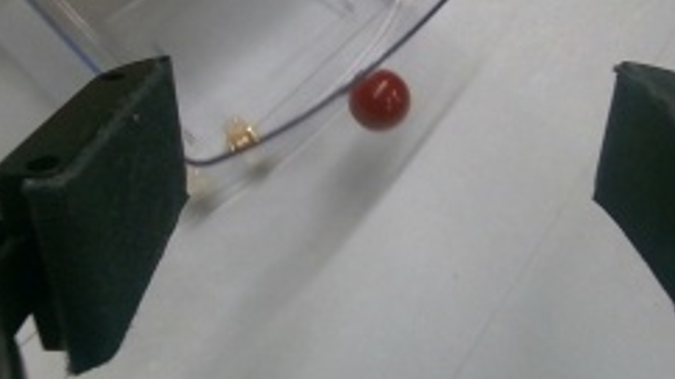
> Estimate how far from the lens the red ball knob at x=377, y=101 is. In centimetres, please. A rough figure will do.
16cm.
